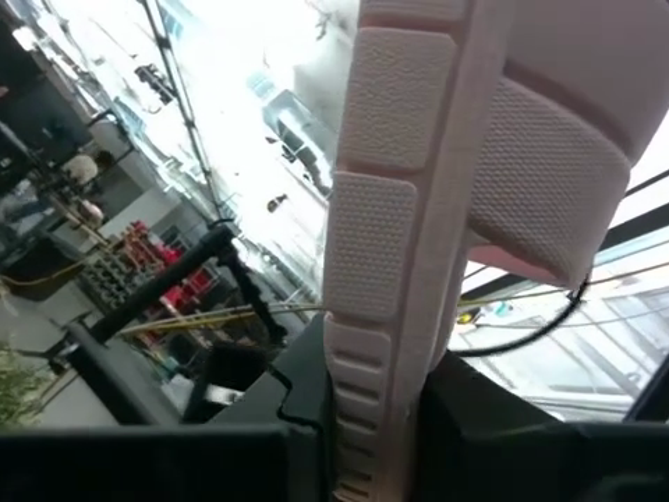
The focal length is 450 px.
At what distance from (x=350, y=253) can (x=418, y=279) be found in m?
0.011

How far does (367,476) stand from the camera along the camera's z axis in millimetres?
82

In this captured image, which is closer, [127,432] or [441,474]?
[127,432]

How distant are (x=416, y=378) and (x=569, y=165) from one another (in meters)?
0.041

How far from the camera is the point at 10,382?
1.470 ft

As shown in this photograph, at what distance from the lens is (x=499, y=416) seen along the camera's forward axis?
0.200ft

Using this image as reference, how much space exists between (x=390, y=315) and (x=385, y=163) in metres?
0.024

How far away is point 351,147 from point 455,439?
0.143 feet

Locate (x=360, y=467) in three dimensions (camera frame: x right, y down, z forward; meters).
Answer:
(0.005, 0.039, 0.081)

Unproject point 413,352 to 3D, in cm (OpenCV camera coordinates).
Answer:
(1.3, 1.6, 7.4)

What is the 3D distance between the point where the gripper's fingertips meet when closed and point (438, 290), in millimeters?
42

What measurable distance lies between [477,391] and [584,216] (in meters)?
0.033

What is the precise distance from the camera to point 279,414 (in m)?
0.060

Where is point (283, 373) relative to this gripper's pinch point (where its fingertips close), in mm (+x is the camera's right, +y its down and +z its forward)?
(-14, 0, -37)

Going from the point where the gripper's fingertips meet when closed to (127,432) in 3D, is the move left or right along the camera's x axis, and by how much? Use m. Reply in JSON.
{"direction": "left", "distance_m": 0.021}

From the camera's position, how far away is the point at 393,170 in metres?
0.067

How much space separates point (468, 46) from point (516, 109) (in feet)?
0.041

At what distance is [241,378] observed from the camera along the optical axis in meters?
0.284

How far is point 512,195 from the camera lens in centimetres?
7.2

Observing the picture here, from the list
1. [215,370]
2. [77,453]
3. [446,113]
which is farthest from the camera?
[215,370]

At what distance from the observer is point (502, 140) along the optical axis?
70 millimetres

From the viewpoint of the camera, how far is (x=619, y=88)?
2.75 inches

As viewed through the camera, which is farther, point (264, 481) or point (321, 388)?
point (321, 388)

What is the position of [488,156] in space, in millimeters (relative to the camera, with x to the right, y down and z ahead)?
(24, -14, 70)

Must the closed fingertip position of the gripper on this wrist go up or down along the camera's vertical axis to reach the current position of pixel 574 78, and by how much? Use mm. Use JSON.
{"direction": "up", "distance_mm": 46}

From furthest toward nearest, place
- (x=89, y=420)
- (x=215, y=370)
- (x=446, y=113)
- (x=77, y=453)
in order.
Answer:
(x=89, y=420) > (x=215, y=370) > (x=446, y=113) > (x=77, y=453)

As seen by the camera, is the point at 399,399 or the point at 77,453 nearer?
the point at 77,453
